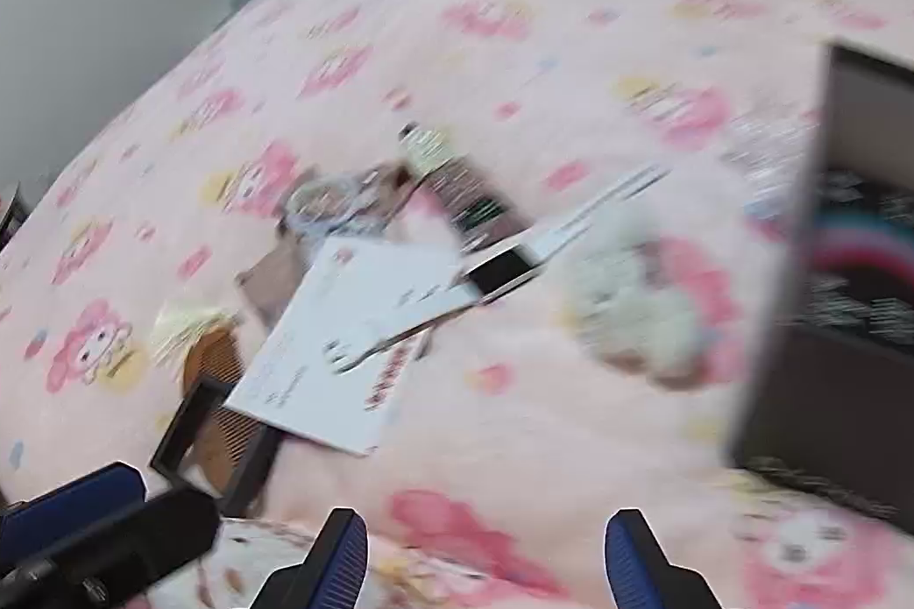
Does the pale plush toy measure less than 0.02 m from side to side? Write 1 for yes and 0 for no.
0
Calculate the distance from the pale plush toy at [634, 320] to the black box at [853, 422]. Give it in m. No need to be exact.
approx 0.11 m
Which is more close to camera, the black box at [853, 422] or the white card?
The black box.
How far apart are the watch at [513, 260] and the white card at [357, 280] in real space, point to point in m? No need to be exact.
Best guess: 0.09 m.
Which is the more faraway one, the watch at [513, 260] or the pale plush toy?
That would be the watch.
